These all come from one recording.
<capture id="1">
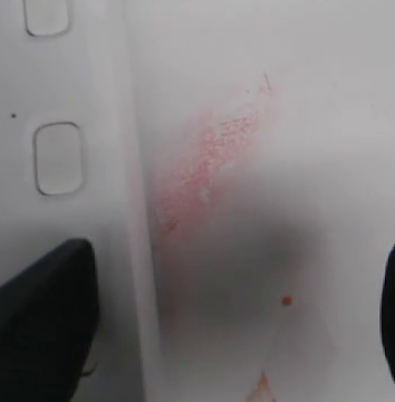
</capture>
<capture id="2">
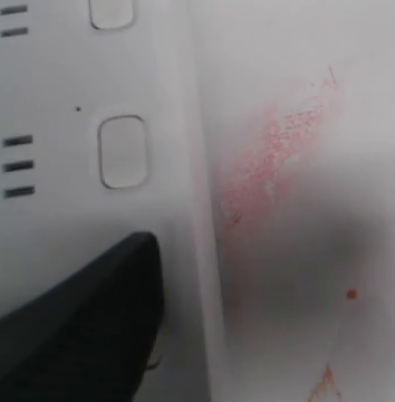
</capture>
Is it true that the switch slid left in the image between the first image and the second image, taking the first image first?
no
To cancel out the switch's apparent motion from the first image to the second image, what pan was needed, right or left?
right
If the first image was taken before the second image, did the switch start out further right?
no
